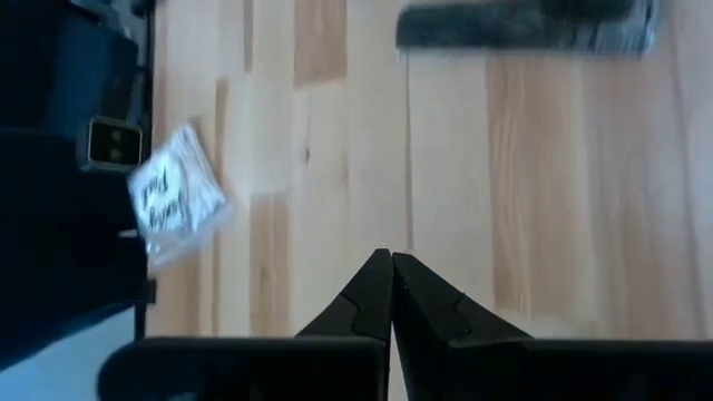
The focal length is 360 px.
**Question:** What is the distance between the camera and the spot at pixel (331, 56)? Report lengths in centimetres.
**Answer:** 24.7 cm from the camera.

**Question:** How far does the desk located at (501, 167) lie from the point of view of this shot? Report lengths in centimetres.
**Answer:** I'd estimate 18.5 cm.

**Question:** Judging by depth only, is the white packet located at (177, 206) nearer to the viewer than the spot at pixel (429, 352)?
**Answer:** nope

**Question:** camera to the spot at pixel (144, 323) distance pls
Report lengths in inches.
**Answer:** Roughly 13.5 in.

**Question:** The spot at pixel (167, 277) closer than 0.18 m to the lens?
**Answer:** nope

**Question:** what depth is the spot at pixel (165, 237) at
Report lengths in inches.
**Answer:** Looks like 11.5 in.

